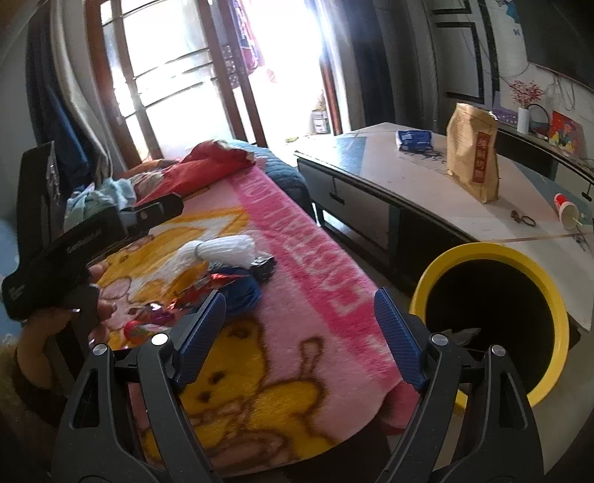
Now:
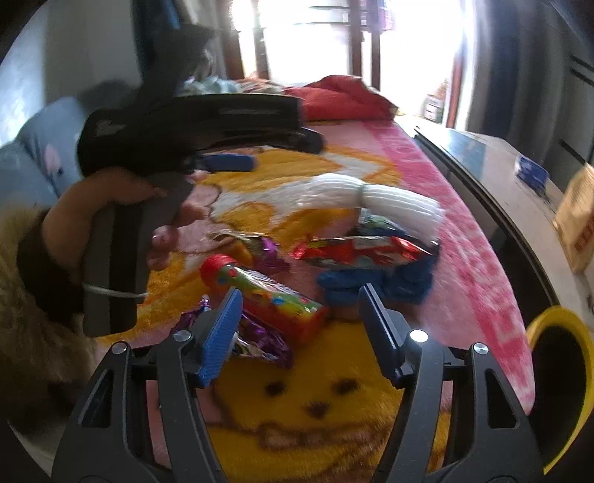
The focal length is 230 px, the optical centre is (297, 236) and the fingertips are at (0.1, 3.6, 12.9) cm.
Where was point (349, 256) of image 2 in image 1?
[195, 296]
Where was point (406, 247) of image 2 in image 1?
[215, 278]
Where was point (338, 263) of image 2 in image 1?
[193, 303]
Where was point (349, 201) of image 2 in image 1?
[195, 260]
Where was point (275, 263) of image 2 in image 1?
[162, 315]
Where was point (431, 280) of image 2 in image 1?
[255, 292]
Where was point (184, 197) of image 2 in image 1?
[96, 302]
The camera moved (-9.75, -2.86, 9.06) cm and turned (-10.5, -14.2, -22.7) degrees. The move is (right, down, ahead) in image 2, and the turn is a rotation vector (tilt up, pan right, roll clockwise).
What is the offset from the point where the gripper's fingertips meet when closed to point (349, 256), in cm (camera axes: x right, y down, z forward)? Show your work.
Same point in image 1: (195, 296)
Lens distortion: too large to triangulate
Depth by eye ~ 16.2 cm
Right of the camera = (x - centre x) * depth / focal length = (349 - 297) * 16.2 / 230 = 3.7 cm
Down from the camera = (y - centre y) * depth / focal length = (256 - 236) * 16.2 / 230 = 1.4 cm
From the fingertips = (right, down, depth) - fingertips = (3.7, 1.4, 16.2) - (0.1, 3.6, 12.9) = (3.6, -2.2, 3.3) cm
Between the fingers? no
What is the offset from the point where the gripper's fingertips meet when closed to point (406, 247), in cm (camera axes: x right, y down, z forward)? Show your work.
Same point in image 1: (215, 278)
Lens distortion: too large to triangulate
Depth by eye ~ 13.7 cm
Right of the camera ~ 7.1 cm
Down from the camera ~ 0.7 cm
From the fingertips = (right, down, depth) - fingertips = (7.1, 0.7, 13.7) - (0.1, 3.6, 12.9) = (7.0, -2.9, 0.8) cm
Between the fingers? no
